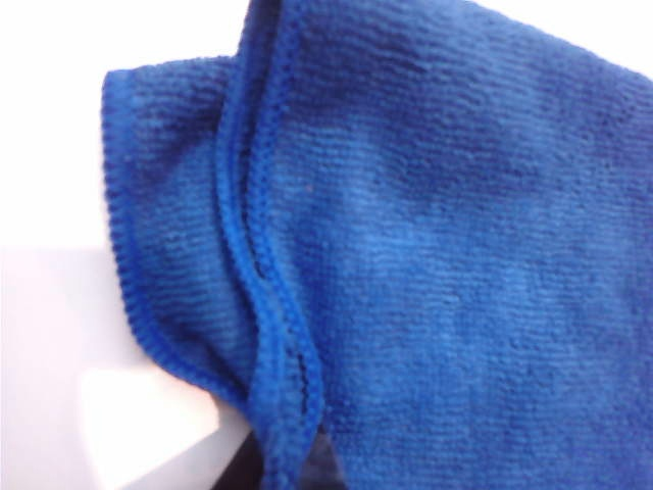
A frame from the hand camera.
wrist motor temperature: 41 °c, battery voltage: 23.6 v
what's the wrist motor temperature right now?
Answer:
41 °c
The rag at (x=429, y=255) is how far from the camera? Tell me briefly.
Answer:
11.1 cm, roughly.
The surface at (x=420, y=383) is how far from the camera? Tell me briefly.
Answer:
Roughly 10.6 cm from the viewpoint.
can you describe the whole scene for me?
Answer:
a blue towel-like cloth with overlocked edges fills most of the view, with its folds bunching together toward the bottom. the background is very bright, mostly white and pale grey. there's a bit of something dark at the bottom edge, near where the folds meet.
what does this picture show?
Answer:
it's a close-up of a blue, fuzzy cloth with stitched edges, folded over itself against a bright white background.
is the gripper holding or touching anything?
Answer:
it looks like it may be holding the blue cloth near the bottom, but the grip isn't clearly visible.
